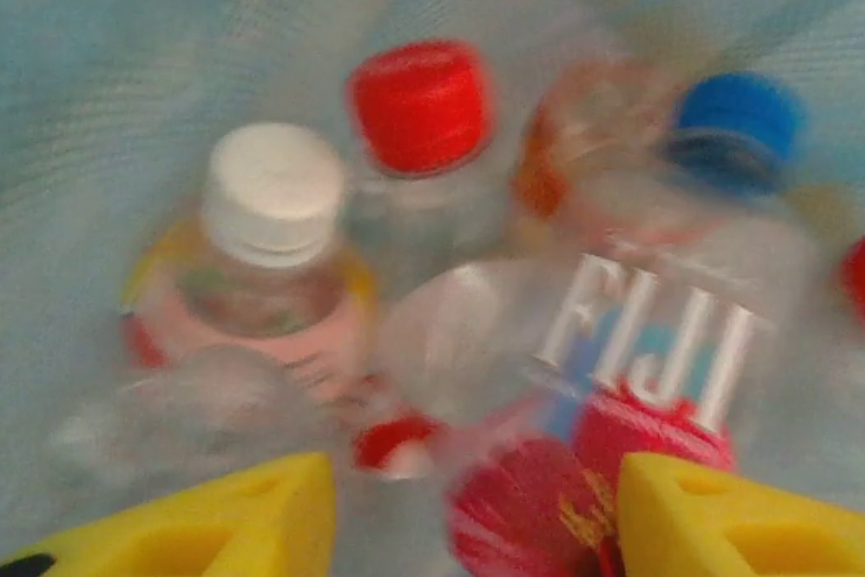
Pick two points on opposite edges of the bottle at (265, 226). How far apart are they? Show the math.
Actual span: about 5.4 cm
Edge pixels: (242, 346), (285, 123)
Apparent span = sqrt((285 - 242)^2 + (346 - 123)^2) = 227 px
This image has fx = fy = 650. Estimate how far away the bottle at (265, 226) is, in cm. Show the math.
Depth = focal length * actual span / apparent span = 650 * 5.4 / 227 = 15.5 cm
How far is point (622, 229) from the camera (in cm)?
15.5
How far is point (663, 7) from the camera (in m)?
0.19
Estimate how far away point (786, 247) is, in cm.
15.7
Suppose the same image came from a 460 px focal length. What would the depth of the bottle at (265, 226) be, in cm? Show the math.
Depth = focal length * actual span / apparent span = 460 * 5.4 / 227 = 10.9 cm
